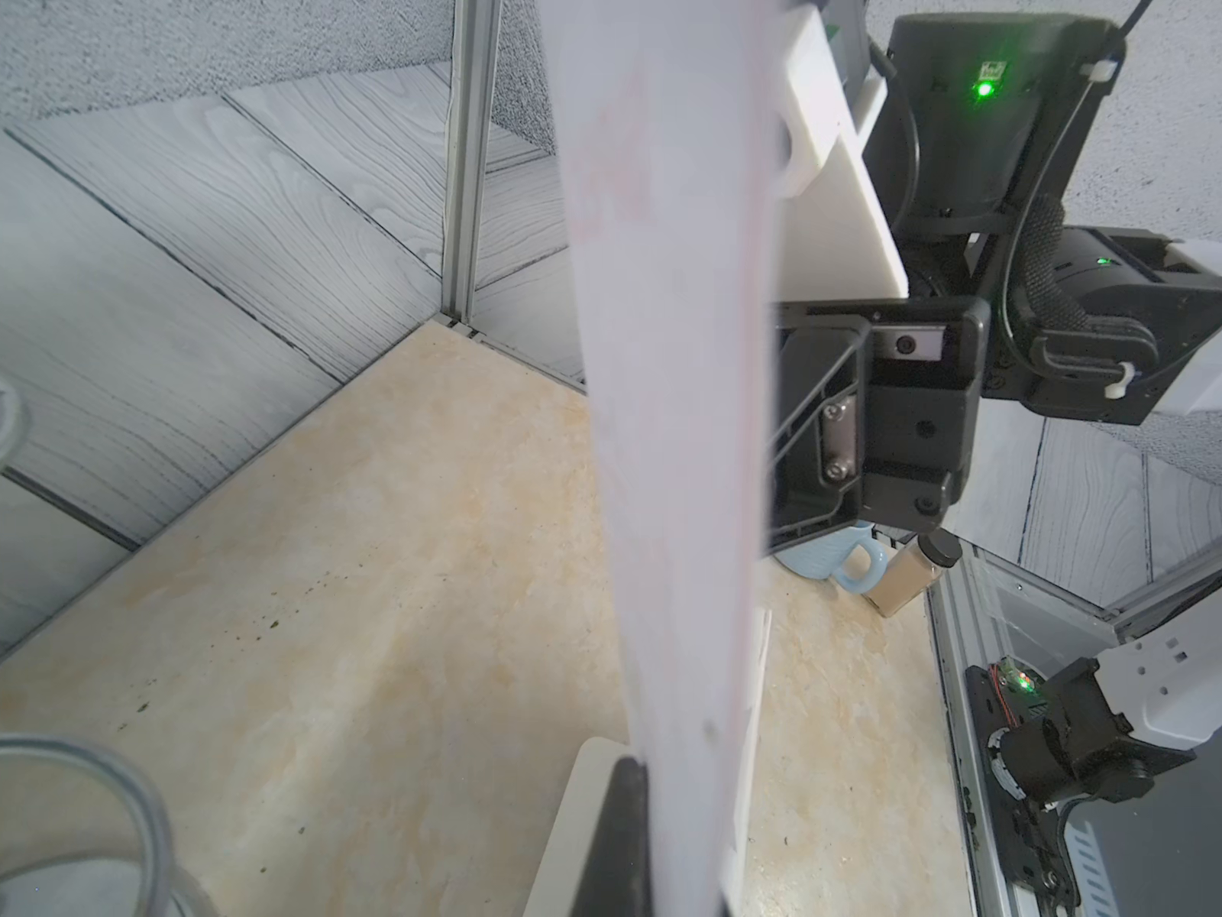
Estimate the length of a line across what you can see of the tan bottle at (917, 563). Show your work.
Actual span ≈ 10.7 cm
Opposite edges: (872, 602), (952, 535)
Span in pixels = √((952 − 872)² + (602 − 535)²) = 104 px
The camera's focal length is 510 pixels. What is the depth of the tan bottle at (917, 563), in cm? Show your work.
Distance from the camera = focal length × actual span / span in pixels = 510 × 10.7 / 104 = 52.5 cm
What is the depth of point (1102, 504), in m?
0.646
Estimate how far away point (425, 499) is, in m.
0.479
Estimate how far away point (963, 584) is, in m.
0.660
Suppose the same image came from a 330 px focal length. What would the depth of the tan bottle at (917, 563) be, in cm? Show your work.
Distance from the camera = focal length × actual span / span in pixels = 330 × 10.7 / 104 = 34.0 cm
